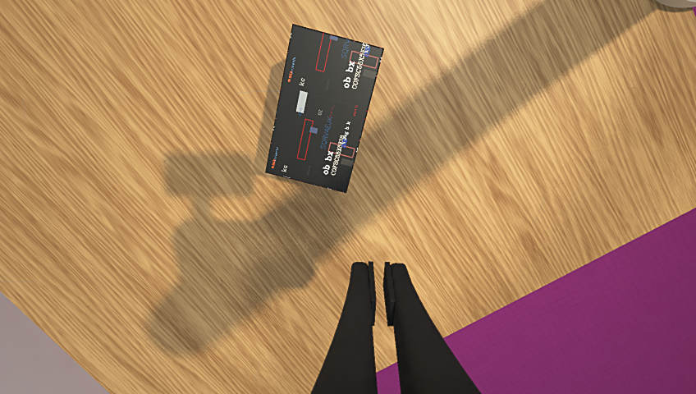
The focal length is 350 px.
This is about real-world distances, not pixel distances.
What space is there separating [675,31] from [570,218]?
0.162 m

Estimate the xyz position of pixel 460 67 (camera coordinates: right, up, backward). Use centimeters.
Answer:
(9.0, 10.4, -28.4)

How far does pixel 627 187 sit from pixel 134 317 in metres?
0.491

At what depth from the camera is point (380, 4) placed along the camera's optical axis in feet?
0.895

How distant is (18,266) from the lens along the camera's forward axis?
35.8 cm

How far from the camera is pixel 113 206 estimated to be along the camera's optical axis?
1.093 feet

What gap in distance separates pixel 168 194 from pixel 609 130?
389 millimetres

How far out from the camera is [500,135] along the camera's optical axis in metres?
0.298

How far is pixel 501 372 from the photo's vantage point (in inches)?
50.35

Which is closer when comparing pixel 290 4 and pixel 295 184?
pixel 290 4

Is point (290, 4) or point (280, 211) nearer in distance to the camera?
point (290, 4)

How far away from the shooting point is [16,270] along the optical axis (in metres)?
0.359

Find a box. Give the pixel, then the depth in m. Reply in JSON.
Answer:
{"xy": [322, 107], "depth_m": 0.210}

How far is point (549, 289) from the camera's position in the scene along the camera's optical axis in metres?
1.171

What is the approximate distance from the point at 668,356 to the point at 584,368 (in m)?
0.279

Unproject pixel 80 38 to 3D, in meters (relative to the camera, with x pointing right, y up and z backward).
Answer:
(-0.221, 0.130, -0.290)

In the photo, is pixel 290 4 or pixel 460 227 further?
pixel 460 227

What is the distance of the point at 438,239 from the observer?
1.078 ft
